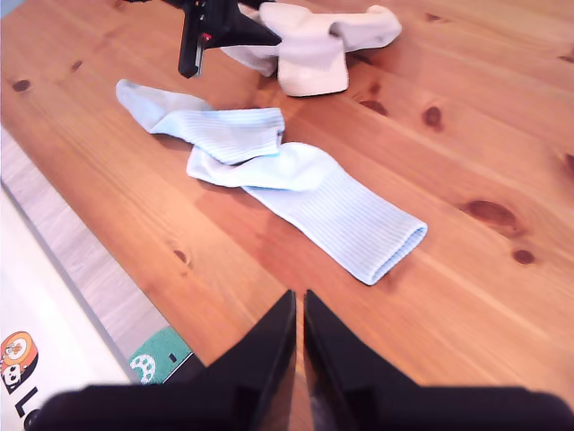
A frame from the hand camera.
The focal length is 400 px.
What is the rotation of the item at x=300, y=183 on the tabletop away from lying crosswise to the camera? Approximately 38°.
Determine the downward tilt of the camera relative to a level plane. Approximately 58°.
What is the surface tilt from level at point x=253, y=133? Approximately 6°.
